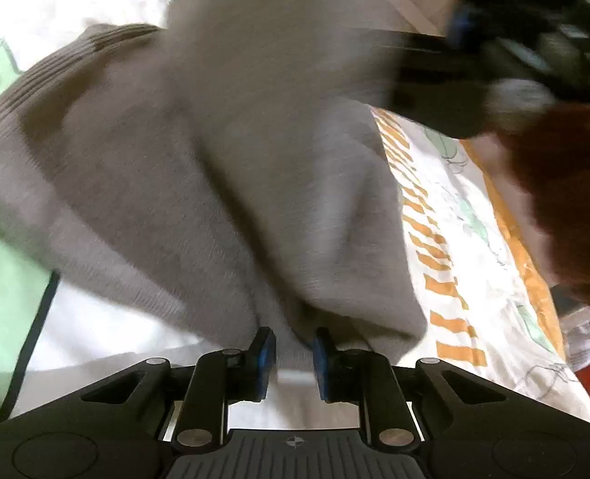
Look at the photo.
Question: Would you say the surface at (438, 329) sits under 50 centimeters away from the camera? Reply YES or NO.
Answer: YES

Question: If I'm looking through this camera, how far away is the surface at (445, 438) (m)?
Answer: I'd say 0.054 meters.

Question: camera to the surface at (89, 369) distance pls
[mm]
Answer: Close to 101 millimeters.

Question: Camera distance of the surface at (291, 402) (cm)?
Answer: It's 14.0 centimeters away.

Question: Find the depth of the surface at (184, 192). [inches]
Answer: I'd estimate 6.3 inches.

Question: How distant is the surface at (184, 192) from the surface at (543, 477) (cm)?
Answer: Straight line: 17.1 centimeters.

